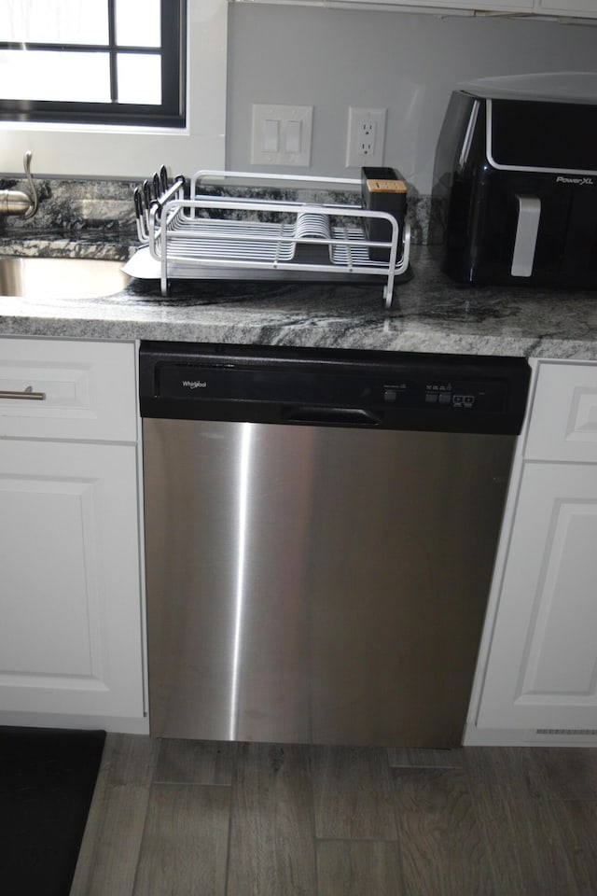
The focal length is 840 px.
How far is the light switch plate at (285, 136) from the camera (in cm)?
178.0
